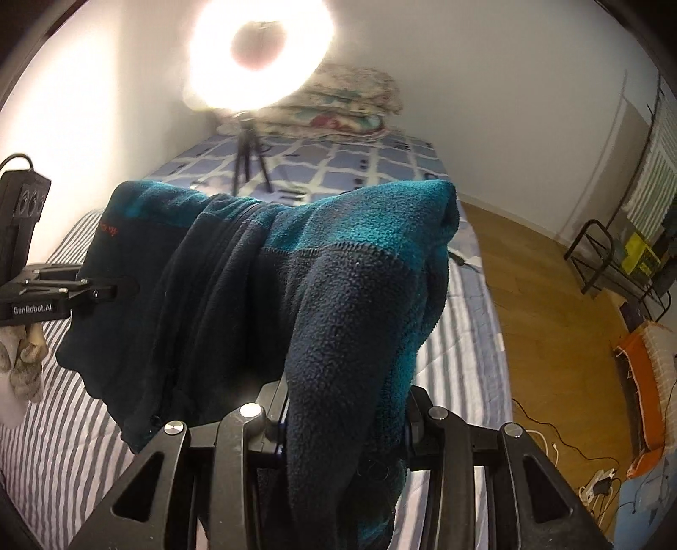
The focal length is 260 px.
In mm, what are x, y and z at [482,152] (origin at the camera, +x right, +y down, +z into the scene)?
(842, -795, 1205)

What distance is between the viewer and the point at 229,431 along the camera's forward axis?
0.063 meters

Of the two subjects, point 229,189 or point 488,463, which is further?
point 229,189

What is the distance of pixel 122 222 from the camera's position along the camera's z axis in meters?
0.139

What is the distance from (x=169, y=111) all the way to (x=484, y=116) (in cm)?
150.9

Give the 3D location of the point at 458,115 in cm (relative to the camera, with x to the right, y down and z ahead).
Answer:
(64.5, -93.9, 107.6)

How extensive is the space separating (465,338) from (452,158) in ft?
4.441

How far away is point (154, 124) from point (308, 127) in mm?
578

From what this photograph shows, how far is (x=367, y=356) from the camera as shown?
0.069 meters

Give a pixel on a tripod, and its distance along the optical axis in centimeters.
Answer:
(246, 135), 48.3 centimeters

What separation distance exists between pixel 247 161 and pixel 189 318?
0.527m

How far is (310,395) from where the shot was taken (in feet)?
0.216

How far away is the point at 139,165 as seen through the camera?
23.30 inches

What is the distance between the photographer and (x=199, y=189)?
20.78 inches

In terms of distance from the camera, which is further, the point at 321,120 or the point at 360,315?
the point at 321,120

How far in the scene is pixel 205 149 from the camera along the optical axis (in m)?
0.712

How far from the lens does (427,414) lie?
7.5 centimetres
